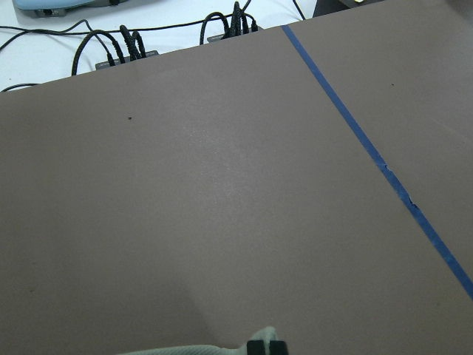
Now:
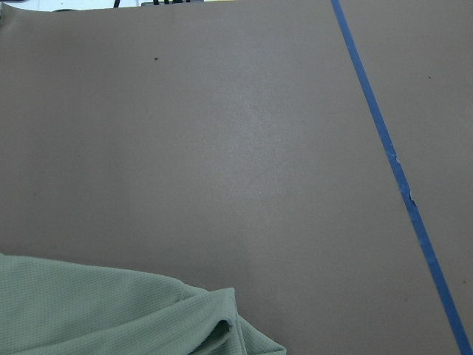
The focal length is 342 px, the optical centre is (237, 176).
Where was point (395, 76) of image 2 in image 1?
[362, 90]
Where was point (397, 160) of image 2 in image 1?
[388, 169]
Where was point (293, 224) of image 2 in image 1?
[310, 255]
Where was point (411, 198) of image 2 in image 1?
[412, 202]
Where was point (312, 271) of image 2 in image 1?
[342, 299]
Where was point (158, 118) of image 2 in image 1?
[147, 178]
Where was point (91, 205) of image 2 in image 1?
[98, 288]
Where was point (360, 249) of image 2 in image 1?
[381, 265]
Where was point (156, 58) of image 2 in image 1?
[130, 118]
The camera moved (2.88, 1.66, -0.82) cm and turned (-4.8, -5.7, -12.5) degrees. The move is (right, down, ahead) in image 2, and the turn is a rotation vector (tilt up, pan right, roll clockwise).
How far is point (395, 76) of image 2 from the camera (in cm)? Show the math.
Same point in image 1: (362, 90)
Lens distortion: small
Without the rotation = (362, 90) rotated by (4.8, 5.7, 12.5) degrees = (426, 90)
Parallax in x = 426 - 395 = 31 px
Pixels from centre = 426 - 237 = 189 px
Depth = (focal length * move right - pixels from centre * move ahead) / parallax = (342 * 2.88 - 189 * (-0.82)) / 31 = (984.96 - (-154.98)) / 31 = 1139.94 / 31 = 36.8 cm
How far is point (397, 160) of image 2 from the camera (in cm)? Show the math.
Same point in image 1: (388, 169)
Lens distortion: small
Without the rotation = (388, 169) rotated by (4.8, 5.7, 12.5) degrees = (432, 178)
Parallax in x = 432 - 397 = 35 px
Pixels from centre = 432 - 237 = 195 px
Depth = (focal length * move right - pixels from centre * move ahead) / parallax = (342 * 2.88 - 195 * (-0.82)) / 35 = (984.96 - (-159.9)) / 35 = 1144.86 / 35 = 32.7 cm
